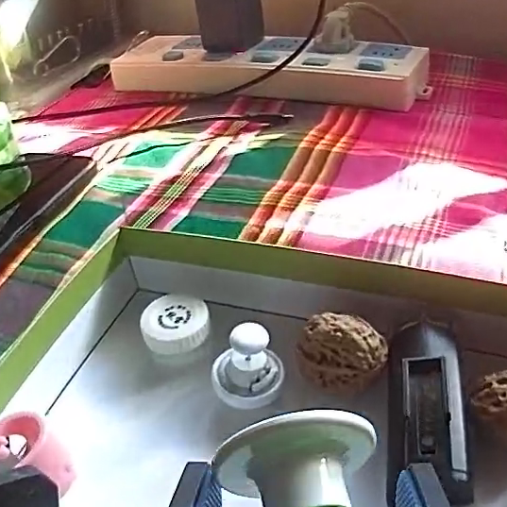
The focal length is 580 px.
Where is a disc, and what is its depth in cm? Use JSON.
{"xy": [248, 366], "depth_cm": 19.5}
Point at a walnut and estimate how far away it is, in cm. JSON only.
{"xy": [343, 354], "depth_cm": 19.0}
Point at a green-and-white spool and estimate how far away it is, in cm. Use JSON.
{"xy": [312, 503], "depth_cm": 10.2}
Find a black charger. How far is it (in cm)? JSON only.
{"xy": [228, 8], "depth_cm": 38.6}
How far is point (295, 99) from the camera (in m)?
0.394
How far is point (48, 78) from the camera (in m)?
0.496
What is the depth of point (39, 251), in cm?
28.9
